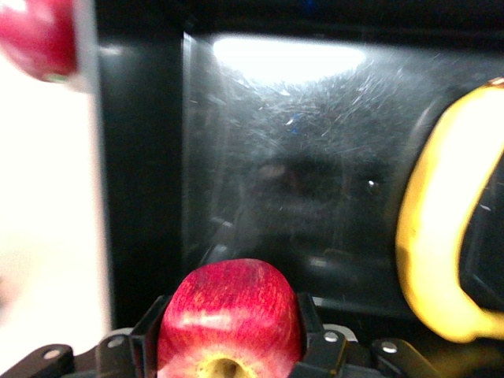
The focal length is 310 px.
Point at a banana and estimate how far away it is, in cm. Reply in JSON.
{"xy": [461, 155], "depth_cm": 18.4}
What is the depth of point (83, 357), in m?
0.111
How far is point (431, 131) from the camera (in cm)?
21.5
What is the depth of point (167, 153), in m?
0.215
